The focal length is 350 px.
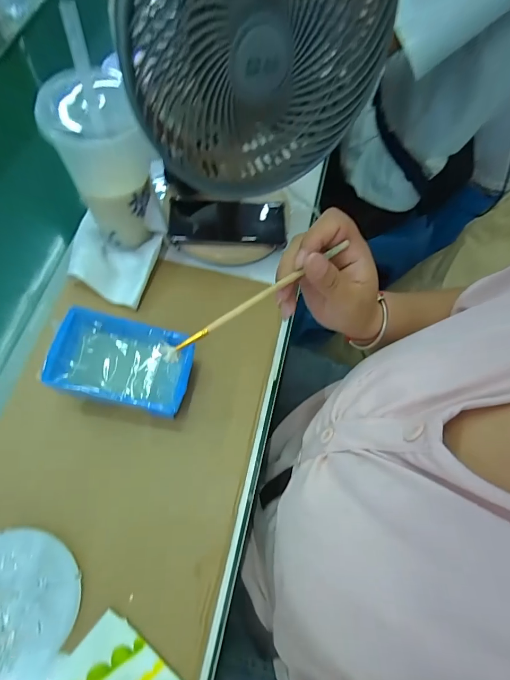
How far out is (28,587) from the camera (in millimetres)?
285

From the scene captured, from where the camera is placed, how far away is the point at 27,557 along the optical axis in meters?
0.298

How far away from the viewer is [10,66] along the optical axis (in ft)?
2.647

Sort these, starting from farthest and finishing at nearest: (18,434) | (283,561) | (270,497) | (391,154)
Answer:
(391,154) → (270,497) → (18,434) → (283,561)

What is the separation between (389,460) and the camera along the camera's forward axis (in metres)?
0.217

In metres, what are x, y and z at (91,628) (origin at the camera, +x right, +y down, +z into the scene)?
(-0.159, 0.281, 0.275)

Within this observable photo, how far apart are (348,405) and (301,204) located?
0.412 metres

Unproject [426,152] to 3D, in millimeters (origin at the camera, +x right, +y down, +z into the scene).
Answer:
(321, -332, 761)

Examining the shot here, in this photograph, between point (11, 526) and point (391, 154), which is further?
point (391, 154)

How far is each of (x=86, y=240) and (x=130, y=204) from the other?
4.10 inches

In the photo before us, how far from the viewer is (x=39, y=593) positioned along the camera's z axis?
28.5 centimetres

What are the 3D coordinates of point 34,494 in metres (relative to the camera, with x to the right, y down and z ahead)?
(-0.235, 0.168, 0.326)

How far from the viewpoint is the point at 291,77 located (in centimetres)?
36.1

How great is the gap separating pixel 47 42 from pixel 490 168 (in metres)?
1.048

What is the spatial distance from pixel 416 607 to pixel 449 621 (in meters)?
0.015

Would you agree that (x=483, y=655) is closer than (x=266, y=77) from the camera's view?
Yes

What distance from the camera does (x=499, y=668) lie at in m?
0.112

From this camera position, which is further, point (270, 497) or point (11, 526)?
point (270, 497)

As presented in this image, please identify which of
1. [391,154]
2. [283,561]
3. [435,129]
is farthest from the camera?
[391,154]

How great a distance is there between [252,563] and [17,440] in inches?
12.67

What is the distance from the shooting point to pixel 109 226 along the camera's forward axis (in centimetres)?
48.2

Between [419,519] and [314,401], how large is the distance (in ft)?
1.076

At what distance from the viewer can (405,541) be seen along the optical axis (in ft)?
0.562
